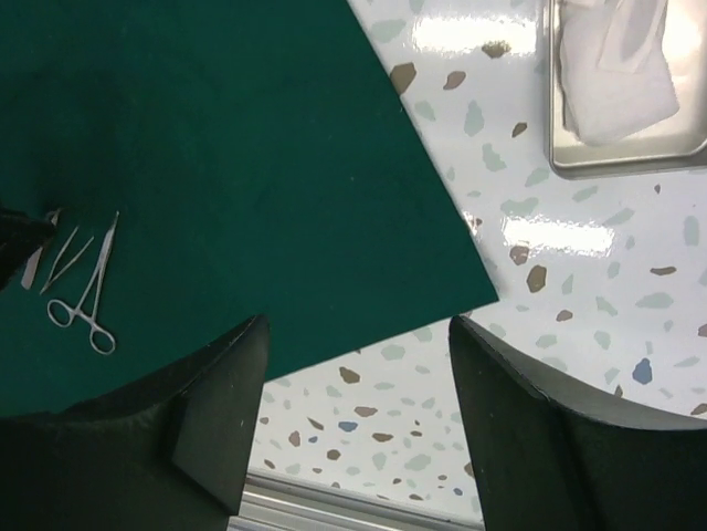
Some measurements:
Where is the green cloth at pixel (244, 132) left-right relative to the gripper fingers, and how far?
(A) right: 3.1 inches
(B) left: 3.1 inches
B
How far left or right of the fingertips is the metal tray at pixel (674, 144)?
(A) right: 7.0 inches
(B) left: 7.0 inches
A
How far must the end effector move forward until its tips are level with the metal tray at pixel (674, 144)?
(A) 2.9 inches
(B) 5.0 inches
B
